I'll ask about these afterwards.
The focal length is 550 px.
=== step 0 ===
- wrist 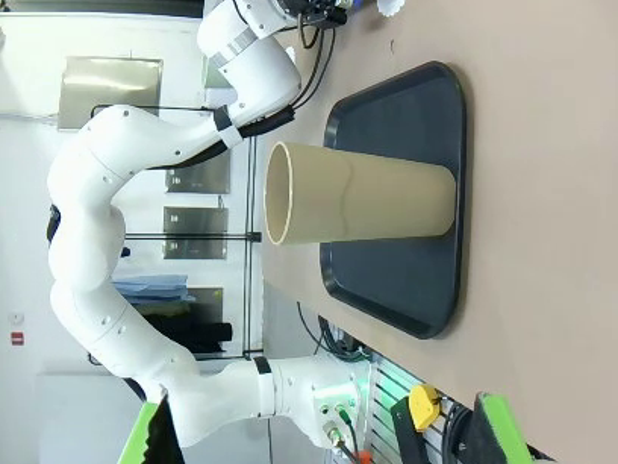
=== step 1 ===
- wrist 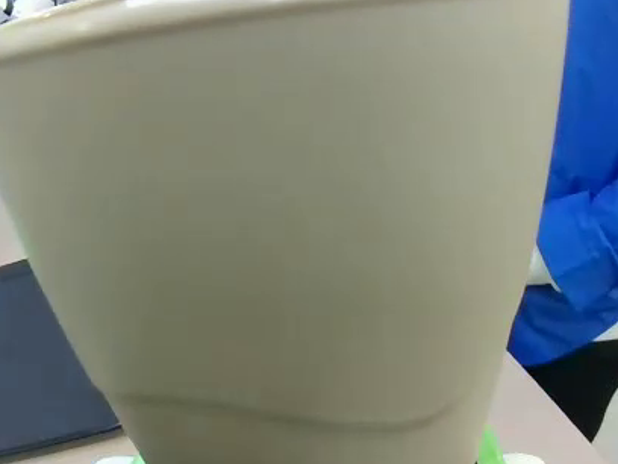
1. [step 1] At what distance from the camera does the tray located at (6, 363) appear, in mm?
Looks like 502 millimetres.
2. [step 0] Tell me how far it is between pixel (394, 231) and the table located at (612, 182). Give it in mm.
They're about 204 millimetres apart.
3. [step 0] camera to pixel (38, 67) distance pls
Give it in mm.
Somewhere near 4022 millimetres.
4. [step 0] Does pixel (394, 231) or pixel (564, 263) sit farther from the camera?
The farther one is pixel (394, 231).
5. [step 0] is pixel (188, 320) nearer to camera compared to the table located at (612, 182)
no
